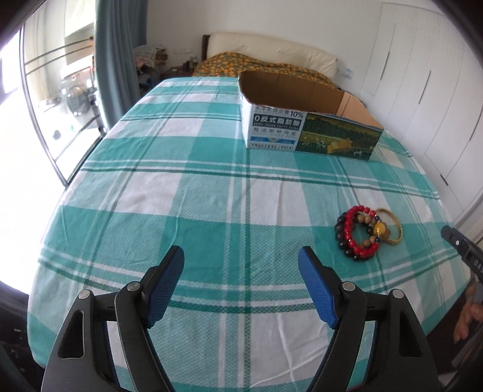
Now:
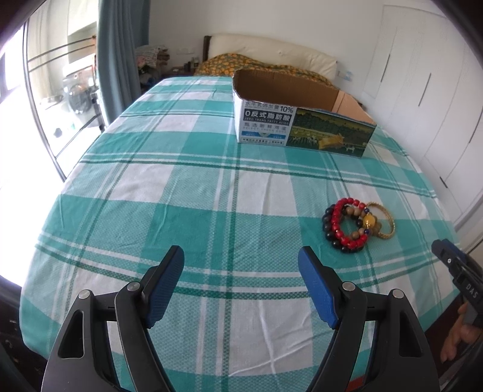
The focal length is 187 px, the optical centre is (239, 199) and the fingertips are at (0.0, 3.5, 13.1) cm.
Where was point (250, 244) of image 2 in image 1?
[266, 257]
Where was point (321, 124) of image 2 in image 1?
[331, 128]
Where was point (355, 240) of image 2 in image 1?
[367, 249]
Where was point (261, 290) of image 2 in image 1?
[279, 303]
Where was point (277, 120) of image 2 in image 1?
[287, 125]
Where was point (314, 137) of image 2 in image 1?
[323, 142]
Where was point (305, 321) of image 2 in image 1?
[321, 330]
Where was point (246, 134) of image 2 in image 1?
[255, 139]
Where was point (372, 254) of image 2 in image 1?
[381, 261]
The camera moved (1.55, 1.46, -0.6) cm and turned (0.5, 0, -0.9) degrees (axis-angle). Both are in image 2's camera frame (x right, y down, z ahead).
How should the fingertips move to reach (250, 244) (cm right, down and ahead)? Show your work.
In image 1: (266, 257)
Lens distortion: too large to triangulate
Depth: about 18.9 cm
Right of the camera = (x - centre x) * depth / focal length = (250 - 239) * 18.9 / 187 = 1.1 cm
Down from the camera = (y - centre y) * depth / focal length = (244 - 199) * 18.9 / 187 = 4.5 cm
Offset = (right, down, depth) - fingertips = (1.1, 4.5, 18.9) - (0.0, 3.5, 13.1) = (1.1, 1.0, 5.8) cm
Is that point where the fingertips would close? no
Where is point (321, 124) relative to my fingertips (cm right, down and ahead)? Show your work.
In image 1: (331, 128)
Lens distortion: too large to triangulate
Depth: about 27.7 cm
Right of the camera: about 14.0 cm
Down from the camera: about -12.9 cm
Offset = (right, down, depth) - fingertips = (14.0, -12.9, 27.7) - (0.0, 3.5, 13.1) = (14.0, -16.4, 14.6) cm
Is that point where the fingertips would close? no
